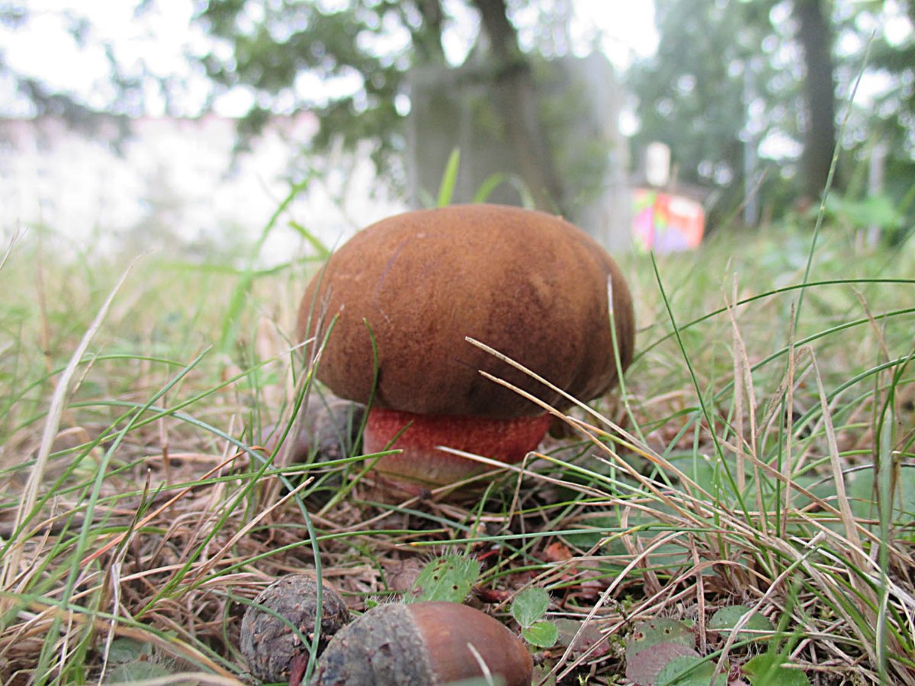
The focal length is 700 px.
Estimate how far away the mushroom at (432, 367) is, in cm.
14.4
